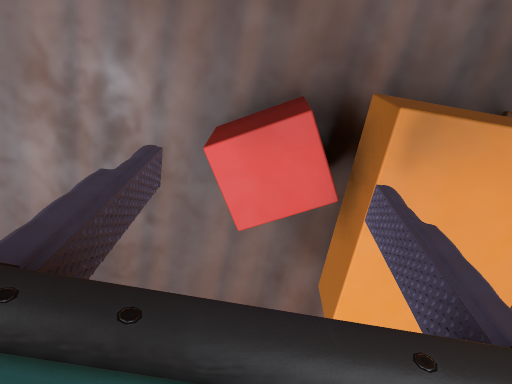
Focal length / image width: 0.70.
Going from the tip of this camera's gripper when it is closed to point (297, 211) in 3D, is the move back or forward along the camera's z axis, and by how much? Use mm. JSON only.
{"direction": "forward", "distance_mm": 95}

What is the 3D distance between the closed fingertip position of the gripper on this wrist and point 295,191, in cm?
9.2

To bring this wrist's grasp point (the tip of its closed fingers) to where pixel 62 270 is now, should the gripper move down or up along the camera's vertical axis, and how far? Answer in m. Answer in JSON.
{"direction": "down", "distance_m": 0.027}

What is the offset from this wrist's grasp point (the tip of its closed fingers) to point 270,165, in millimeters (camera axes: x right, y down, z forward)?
(5, -17, 81)

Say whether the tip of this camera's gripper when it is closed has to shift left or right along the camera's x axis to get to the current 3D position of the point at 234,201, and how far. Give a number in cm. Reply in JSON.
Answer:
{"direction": "left", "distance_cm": 2.4}

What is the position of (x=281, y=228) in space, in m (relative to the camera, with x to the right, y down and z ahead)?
(0.028, 0.040, 0.395)

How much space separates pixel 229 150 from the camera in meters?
0.285

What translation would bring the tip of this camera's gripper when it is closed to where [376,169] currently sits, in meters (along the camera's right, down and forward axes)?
(0.081, -0.012, 0.055)

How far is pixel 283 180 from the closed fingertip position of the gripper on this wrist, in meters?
0.087

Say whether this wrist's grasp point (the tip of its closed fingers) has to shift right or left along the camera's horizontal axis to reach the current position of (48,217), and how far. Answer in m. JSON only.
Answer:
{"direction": "left", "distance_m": 0.073}

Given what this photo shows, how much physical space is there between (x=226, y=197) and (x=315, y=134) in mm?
88

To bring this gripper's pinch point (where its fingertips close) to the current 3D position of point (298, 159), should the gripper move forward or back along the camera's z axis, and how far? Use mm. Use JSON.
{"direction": "forward", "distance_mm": 78}

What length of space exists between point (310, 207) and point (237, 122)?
0.339 ft

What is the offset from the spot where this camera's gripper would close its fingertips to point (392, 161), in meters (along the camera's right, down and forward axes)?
(0.089, -0.017, 0.045)

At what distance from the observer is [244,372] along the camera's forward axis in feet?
0.204

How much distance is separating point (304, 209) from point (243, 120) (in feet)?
0.325

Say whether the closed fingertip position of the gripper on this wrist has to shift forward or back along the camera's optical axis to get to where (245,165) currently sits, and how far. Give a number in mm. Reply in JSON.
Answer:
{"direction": "forward", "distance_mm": 81}

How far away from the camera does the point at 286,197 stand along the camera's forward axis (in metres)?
0.299

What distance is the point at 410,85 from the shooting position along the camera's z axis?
1.091 ft

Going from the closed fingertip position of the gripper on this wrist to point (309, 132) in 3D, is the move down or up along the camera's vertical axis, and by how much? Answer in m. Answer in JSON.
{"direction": "up", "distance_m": 0.041}
